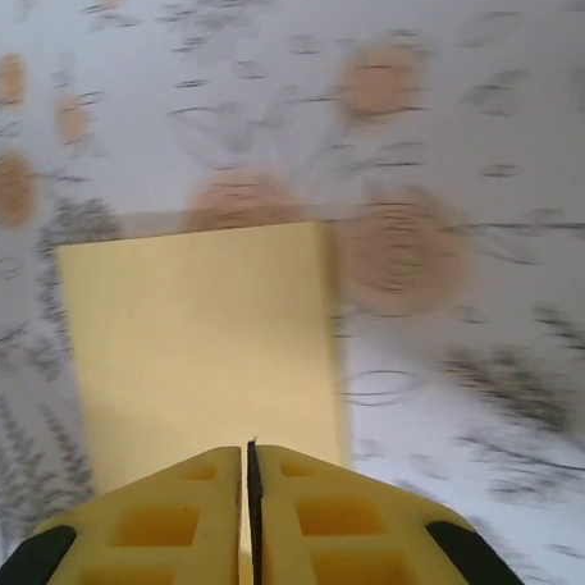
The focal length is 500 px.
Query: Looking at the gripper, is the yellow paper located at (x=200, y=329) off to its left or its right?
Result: The answer is left.
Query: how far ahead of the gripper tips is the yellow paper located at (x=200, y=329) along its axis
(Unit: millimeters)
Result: 56 millimeters from the fingertips.
